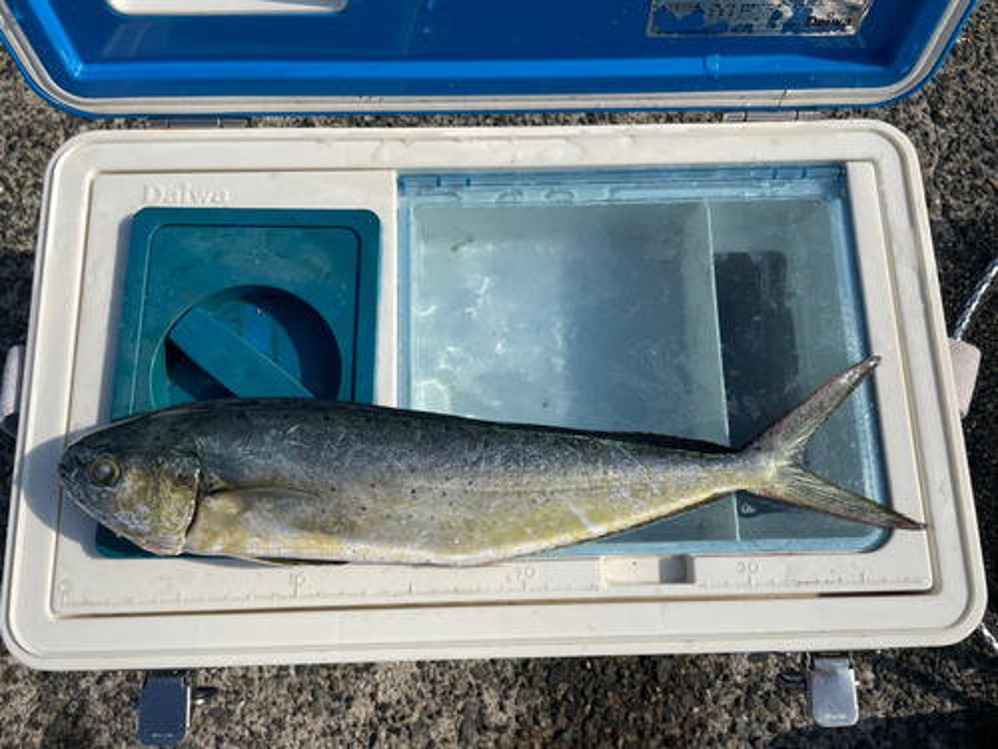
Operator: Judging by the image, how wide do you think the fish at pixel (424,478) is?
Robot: Approximately 6.3 cm
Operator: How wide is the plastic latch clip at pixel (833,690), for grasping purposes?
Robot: Approximately 2.2 cm
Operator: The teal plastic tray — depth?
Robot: Approximately 41.6 cm
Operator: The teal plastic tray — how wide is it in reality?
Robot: Approximately 9.3 cm
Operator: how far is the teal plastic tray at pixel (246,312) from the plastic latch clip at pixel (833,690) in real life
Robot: Approximately 32.6 cm
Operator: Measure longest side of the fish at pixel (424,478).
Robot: Approximately 36.1 cm
